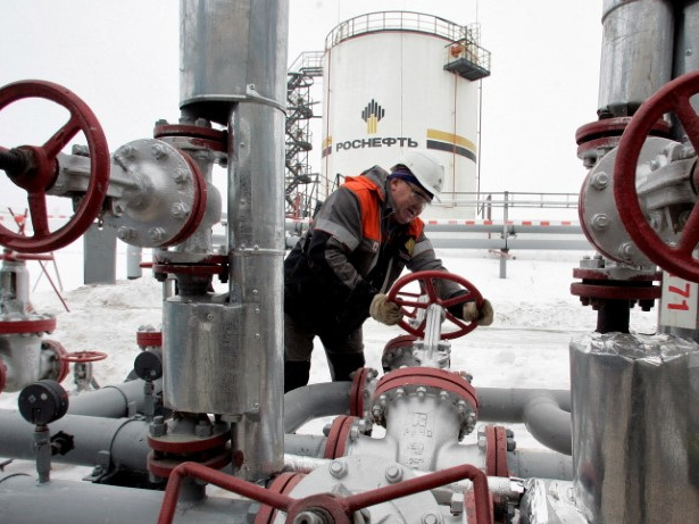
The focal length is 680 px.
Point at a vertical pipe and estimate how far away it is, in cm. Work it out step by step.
Location: (259, 280)
Opposite edges: (256, 106), (259, 474)
Size in the image = √((259 − 256)² + (474 − 106)²) = 368 px
Physical size ≈ 111.2 cm
Distance = focal length × physical size ÷ size in the image = 680 × 111.2 ÷ 368 = 205.5 cm
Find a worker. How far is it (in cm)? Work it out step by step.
Location: (362, 265)
Opposite edges: (286, 390), (430, 156)
Size in the image = √((430 − 286)² + (390 − 156)²) = 275 px
Physical size ≈ 141.8 cm
Distance = focal length × physical size ÷ size in the image = 680 × 141.8 ÷ 275 = 350.6 cm
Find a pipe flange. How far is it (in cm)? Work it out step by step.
Location: (158, 196)
Opposite edges: (156, 247), (159, 140)
Size in the image = √((159 − 156)² + (247 − 140)²) = 107 px
Physical size ≈ 29.6 cm
Distance = focal length × physical size ÷ size in the image = 680 × 29.6 ÷ 107 = 188.1 cm
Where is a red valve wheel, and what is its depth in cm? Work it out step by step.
Location: (38, 169)
Opposite edges: (35, 251), (42, 81)
Size in the image = √((42 − 35)² + (251 − 81)²) = 170 px
Physical size ≈ 41.0 cm
Distance = focal length × physical size ÷ size in the image = 680 × 41.0 ÷ 170 = 164.0 cm
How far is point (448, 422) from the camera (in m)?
2.597
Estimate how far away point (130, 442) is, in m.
2.593
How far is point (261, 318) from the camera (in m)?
2.045
